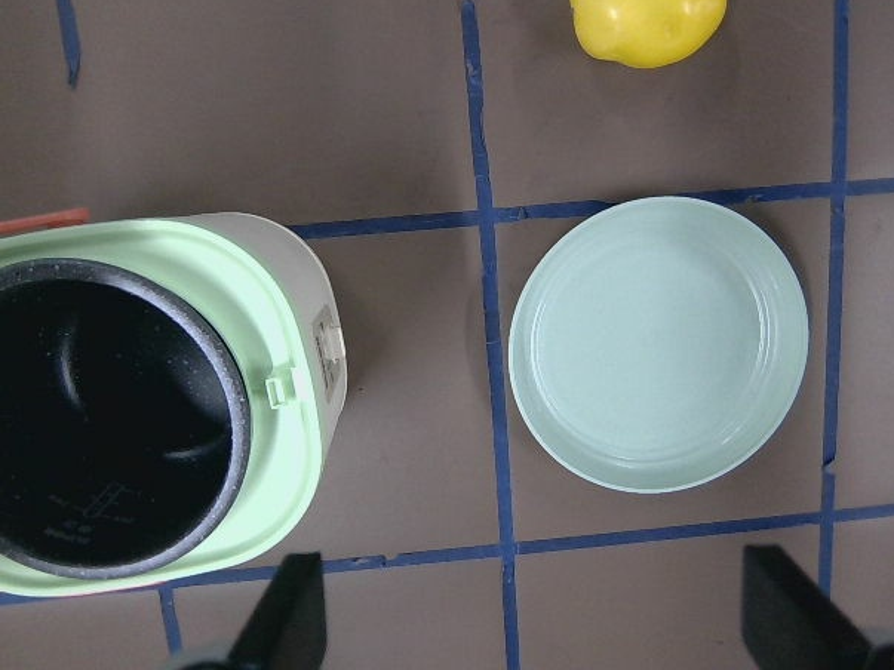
| fingers to the plate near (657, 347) forward along the gripper's pointing direction | 30.7 centimeters |
| the plate up/down from approach axis (gripper frame) | up by 0.7 centimeters |
| lateral correction for the plate | right by 10.9 centimeters |
